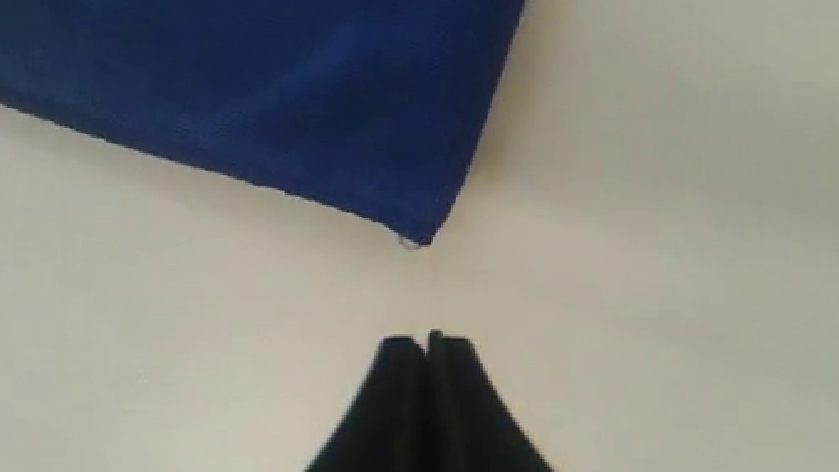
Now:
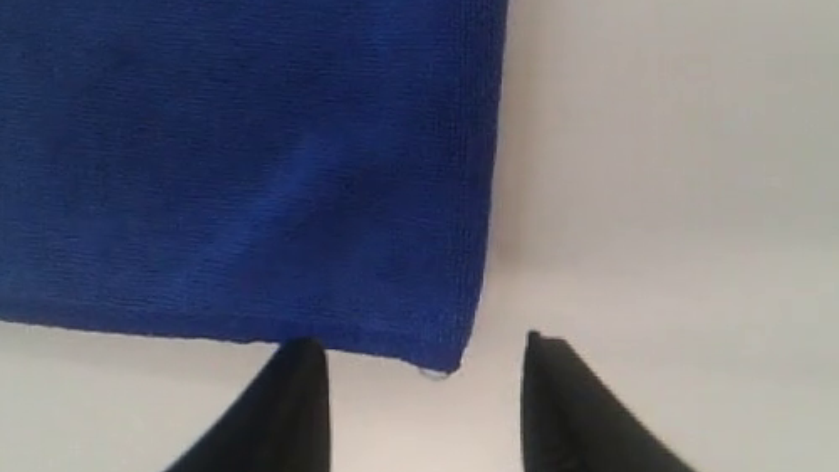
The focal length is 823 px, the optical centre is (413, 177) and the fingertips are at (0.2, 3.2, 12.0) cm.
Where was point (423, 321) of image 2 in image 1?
[411, 200]
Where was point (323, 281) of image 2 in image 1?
[335, 148]
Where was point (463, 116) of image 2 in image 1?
[482, 35]
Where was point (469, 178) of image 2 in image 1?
[473, 90]
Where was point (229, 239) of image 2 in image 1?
[266, 94]
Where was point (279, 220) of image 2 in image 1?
[312, 88]
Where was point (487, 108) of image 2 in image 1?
[504, 30]
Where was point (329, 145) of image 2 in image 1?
[369, 36]
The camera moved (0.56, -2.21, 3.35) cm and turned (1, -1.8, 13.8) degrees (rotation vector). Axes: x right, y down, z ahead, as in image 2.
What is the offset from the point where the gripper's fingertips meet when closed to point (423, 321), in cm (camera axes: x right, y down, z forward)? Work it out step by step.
Match in image 1: (411, 200)
Lens distortion: small
Corrected for the turn = (411, 200) rotated by (-1, 1.8, -13.8) degrees = (444, 211)
Parallax in y = 211 − 321 = -110 px
Pixels from centre = 211 − 177 = 34 px
Depth = (focal length × move down − pixels from centre × move ahead) / parallax = (823 × (-2.21) − 34 × 3.35) / (-110) = (-1818.83 − 113.9) / (-110) = -1932.73 / (-110) = 17.6 cm
Right of the camera = (x − centre x) × depth / focal length = (423 − 413) × 17.6 / 823 = 0.2 cm
Down from the camera = (y − centre y) × depth / focal length = (321 − 177) × 17.6 / 823 = 3.1 cm
Offset = (right, down, depth) − fingertips = (0.2, 3.1, 17.6) − (0.2, 3.2, 12.0) = (0.0, -0.1, 5.6) cm
Between the fingers? no
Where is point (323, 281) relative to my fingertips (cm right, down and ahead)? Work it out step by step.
Match in image 1: (335, 148)
Lens distortion: small
Corrected for the turn = (335, 148) rotated by (-1, 1.8, -13.8) degrees = (358, 179)
Parallax in y = 179 − 281 = -102 px
Pixels from centre = 179 − 177 = 2 px
Depth = (focal length × move down − pixels from centre × move ahead) / parallax = (823 × (-2.21) − 2 × 3.35) / (-102) = (-1818.83 − 6.7) / (-102) = -1825.53 / (-102) = 17.9 cm
Right of the camera = (x − centre x) × depth / focal length = (323 − 413) × 17.9 / 823 = -2.0 cm
Down from the camera = (y − centre y) × depth / focal length = (281 − 177) × 17.9 / 823 = 2.3 cm
Offset = (right, down, depth) − fingertips = (-2.0, 2.3, 17.9) − (0.2, 3.2, 12.0) = (-2.2, -0.9, 5.9) cm
Between the fingers? no
